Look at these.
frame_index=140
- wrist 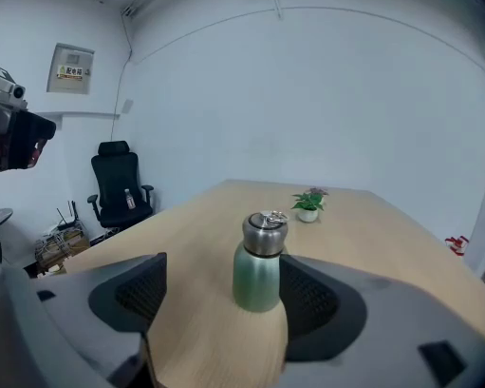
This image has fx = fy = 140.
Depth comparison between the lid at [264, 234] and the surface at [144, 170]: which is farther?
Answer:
The surface at [144, 170].
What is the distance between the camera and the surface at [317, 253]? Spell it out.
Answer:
Thirty-one centimetres.
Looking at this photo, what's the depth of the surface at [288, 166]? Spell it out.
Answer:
Ninety-nine centimetres.
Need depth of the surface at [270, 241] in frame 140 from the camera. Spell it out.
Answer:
Sixteen centimetres.
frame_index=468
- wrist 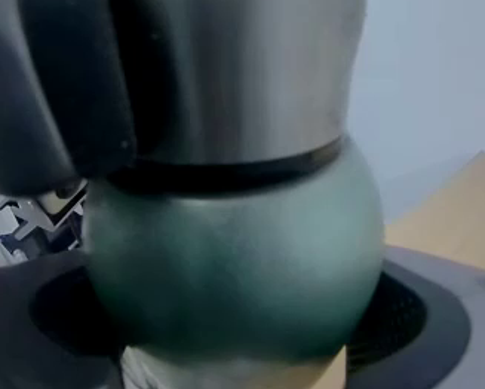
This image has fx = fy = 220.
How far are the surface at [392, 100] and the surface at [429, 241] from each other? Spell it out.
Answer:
Eighty-six centimetres.
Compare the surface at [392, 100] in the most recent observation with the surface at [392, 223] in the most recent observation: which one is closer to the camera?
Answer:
The surface at [392, 223] in the most recent observation.
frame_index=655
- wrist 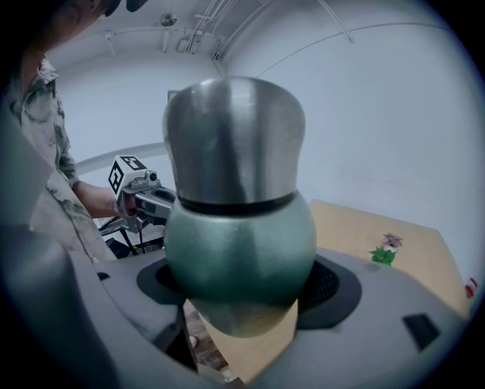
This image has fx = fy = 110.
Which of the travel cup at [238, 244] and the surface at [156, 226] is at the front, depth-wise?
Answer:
The travel cup at [238, 244].
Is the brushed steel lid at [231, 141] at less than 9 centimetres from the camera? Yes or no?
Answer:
Yes.
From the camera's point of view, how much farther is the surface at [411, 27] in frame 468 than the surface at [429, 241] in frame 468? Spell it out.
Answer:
Twenty-four centimetres.
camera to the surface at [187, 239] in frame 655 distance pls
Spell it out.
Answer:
Six centimetres.
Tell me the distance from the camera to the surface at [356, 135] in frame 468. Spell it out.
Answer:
One hundred thirty centimetres.
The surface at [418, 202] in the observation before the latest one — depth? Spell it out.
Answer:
One hundred one centimetres.
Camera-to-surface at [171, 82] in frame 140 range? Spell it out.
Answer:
One hundred four centimetres.
